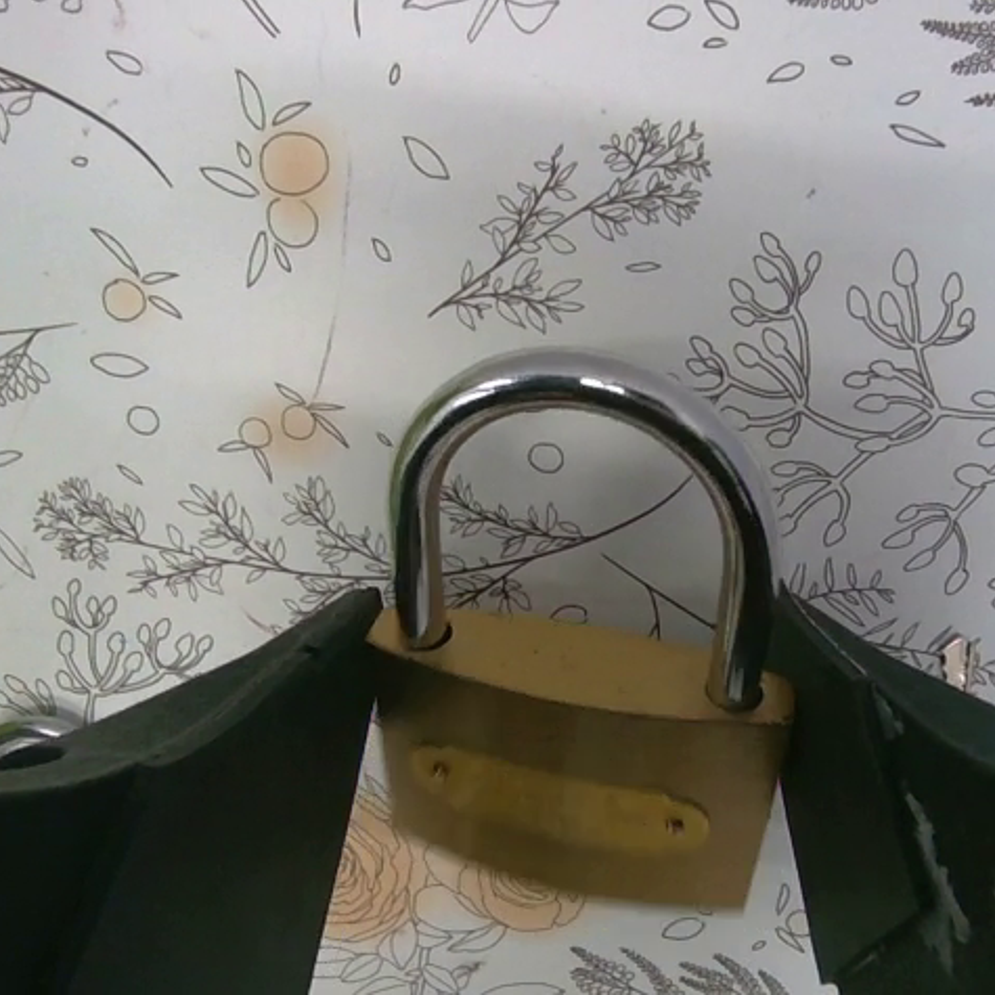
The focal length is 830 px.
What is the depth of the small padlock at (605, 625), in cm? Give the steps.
Physical size: about 5.6 cm
Edge pixels: (397, 598), (767, 646)
Size in the image = sqrt((767 - 397)^2 + (646 - 598)^2) = 373 px
Depth = focal length * physical size / size in the image = 830 * 5.6 / 373 = 12.5 cm
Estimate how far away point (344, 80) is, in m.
0.14
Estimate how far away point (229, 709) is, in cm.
9.0
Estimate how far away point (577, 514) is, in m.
0.15
